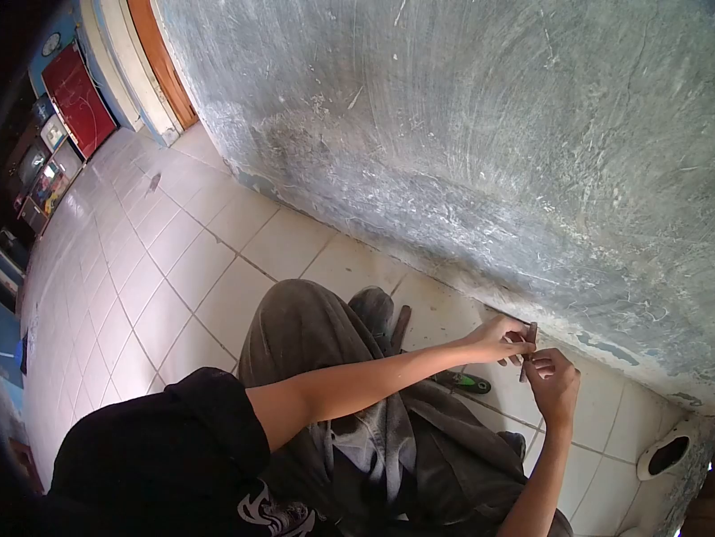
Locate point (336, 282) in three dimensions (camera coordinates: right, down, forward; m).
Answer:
(-0.046, 0.030, 0.616)

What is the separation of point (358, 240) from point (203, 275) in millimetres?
445

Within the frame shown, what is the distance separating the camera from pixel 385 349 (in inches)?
17.82

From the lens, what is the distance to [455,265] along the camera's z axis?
490 millimetres

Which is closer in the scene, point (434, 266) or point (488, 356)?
point (488, 356)

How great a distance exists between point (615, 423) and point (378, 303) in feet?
2.024

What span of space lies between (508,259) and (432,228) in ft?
0.448

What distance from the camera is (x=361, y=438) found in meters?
0.310

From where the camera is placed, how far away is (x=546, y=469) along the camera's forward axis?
0.642 feet

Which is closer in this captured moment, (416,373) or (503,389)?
(416,373)

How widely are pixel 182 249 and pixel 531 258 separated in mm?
916

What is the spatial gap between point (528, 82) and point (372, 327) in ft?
1.301

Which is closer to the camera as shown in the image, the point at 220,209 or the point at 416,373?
the point at 416,373

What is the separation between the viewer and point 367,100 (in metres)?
0.304

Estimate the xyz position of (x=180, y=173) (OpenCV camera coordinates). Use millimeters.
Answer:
(-802, -415, 992)

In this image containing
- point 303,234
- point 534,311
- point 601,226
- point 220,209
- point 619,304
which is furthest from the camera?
point 220,209

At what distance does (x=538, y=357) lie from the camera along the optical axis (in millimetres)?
323

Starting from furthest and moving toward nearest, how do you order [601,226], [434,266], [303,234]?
[303,234] > [434,266] > [601,226]

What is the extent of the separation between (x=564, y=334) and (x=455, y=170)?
0.411 meters

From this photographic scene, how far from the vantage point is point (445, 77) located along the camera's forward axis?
216 millimetres

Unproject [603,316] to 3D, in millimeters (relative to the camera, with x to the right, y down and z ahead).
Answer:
(409, 83, 322)

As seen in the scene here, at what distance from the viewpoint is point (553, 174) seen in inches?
8.82

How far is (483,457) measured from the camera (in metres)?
0.293
